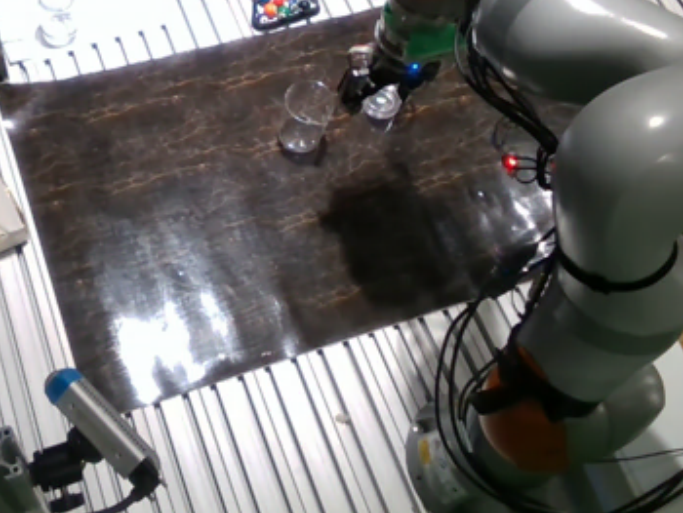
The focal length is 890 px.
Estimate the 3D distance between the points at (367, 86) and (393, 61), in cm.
8.1
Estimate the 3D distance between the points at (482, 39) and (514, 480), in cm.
48.7
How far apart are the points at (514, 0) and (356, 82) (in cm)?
39.7
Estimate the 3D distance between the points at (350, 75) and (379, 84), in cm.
4.7
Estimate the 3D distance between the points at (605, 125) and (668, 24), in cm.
15.2
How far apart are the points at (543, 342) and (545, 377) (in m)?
0.036
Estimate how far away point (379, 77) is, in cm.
124.6
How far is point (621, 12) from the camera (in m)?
0.807
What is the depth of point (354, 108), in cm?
130.8
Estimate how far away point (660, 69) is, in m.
0.776
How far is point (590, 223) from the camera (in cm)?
74.0
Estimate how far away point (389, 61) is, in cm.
119.7
